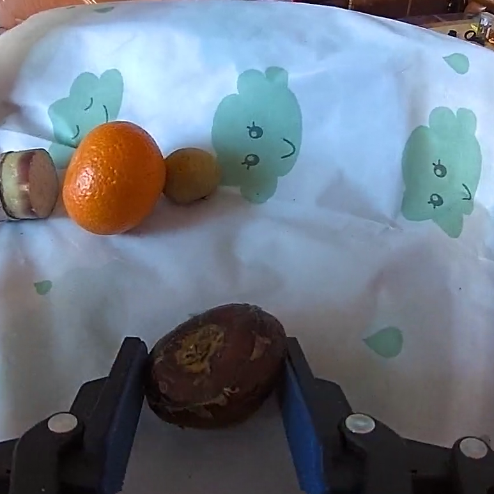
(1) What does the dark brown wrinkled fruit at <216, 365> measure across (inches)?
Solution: 1.4 inches
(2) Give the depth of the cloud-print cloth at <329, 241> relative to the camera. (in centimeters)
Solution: 15.3 centimeters
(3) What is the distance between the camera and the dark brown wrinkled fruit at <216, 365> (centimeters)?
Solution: 9.8 centimeters
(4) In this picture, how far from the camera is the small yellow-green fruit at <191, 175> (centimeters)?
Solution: 16.8 centimeters
